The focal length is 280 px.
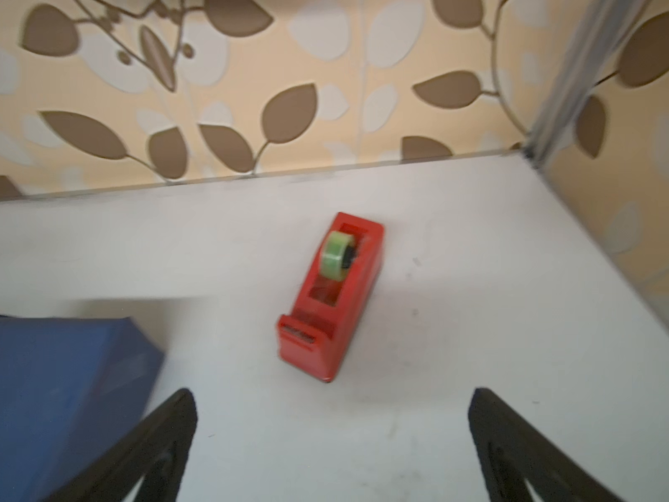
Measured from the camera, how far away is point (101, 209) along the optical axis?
1.512 feet

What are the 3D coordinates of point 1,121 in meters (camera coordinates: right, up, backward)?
(-0.527, 0.192, -0.438)

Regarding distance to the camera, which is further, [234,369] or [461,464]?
[234,369]

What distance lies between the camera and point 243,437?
252mm

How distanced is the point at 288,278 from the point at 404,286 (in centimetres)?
14.1

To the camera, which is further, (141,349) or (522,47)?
(522,47)

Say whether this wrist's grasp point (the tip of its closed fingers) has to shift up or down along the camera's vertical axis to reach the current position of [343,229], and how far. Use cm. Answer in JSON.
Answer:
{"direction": "up", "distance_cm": 7.1}

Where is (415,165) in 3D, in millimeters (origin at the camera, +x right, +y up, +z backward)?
(139, 136, -474)

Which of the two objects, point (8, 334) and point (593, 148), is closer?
point (8, 334)

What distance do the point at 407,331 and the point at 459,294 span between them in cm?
7.8

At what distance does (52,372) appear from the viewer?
219mm

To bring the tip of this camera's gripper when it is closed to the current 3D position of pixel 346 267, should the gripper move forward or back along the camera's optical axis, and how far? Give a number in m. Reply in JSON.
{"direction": "forward", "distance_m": 0.183}

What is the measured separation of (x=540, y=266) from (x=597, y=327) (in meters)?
0.08

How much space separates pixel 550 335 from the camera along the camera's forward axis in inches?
11.35

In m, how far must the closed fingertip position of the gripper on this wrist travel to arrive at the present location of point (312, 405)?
0.19

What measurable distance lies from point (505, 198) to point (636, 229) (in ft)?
0.51

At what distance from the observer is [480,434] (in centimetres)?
9.3

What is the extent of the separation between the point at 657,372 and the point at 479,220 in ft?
0.71

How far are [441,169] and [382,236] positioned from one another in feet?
0.77

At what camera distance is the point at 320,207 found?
0.43 meters

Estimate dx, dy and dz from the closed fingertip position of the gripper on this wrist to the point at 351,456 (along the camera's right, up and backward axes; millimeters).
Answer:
(15, -113, -143)

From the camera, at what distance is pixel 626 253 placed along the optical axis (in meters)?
0.38

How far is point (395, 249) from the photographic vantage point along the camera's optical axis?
36.9 cm

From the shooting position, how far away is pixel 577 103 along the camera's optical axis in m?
0.43

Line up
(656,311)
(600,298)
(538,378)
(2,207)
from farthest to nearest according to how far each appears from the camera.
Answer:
(2,207)
(656,311)
(600,298)
(538,378)

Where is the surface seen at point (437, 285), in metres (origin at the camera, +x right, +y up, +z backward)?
(0.121, -0.038, -0.331)

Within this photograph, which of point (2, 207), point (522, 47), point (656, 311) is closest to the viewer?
point (656, 311)
